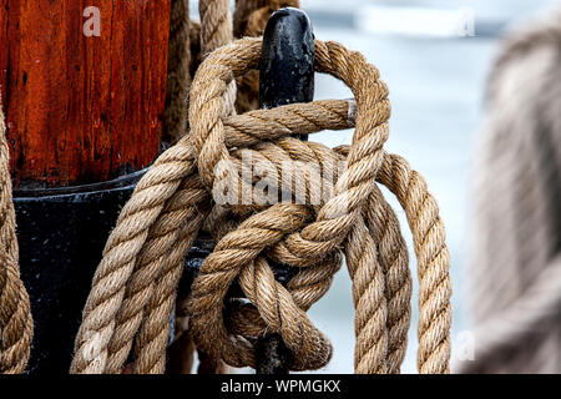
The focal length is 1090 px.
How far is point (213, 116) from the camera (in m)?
0.955
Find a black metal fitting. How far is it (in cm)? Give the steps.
Position in the image: (279, 92)
Edges: (272, 372), (289, 8)
Span in the image = sqrt((289 - 272)^2 + (372 - 8)^2) = 364 px
Physical span: about 32.0 cm
Distance = focal length * physical span / span in the image = 1090 * 32.0 / 364 = 95.8 cm
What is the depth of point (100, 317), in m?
0.946
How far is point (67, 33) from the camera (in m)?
0.968
